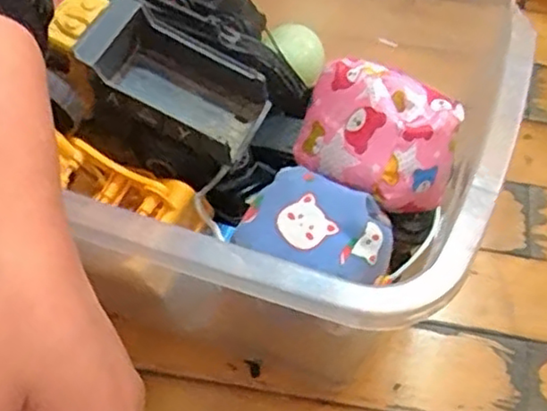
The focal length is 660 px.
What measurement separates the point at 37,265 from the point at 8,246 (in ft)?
0.037

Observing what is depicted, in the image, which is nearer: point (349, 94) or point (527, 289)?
point (349, 94)

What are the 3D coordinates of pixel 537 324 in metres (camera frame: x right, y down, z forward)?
(0.215, 0.097, 0.522)

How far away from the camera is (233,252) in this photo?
31.1cm

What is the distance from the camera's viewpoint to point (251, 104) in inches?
17.40

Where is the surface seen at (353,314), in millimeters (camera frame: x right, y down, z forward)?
(37, 50, 301)

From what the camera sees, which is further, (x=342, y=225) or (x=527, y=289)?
(x=527, y=289)

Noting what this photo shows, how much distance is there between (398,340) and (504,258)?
12.4 centimetres

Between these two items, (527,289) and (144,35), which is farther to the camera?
(527,289)

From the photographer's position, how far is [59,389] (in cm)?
22.4

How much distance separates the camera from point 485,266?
54.9 centimetres

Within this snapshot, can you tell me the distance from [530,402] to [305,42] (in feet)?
1.051

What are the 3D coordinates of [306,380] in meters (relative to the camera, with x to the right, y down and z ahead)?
(0.025, 0.130, 0.486)

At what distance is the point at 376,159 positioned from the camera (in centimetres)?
36.8

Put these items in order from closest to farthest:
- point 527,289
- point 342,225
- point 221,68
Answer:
point 342,225, point 221,68, point 527,289

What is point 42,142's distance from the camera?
26.2 cm

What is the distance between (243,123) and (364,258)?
0.139 m

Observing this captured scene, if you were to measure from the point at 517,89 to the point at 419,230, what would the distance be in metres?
0.113

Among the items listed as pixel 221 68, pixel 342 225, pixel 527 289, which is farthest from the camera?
pixel 527 289

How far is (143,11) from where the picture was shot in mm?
433

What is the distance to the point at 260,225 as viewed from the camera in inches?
14.54

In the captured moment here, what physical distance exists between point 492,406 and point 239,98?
29.6 centimetres

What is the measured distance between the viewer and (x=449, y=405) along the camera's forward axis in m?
0.491
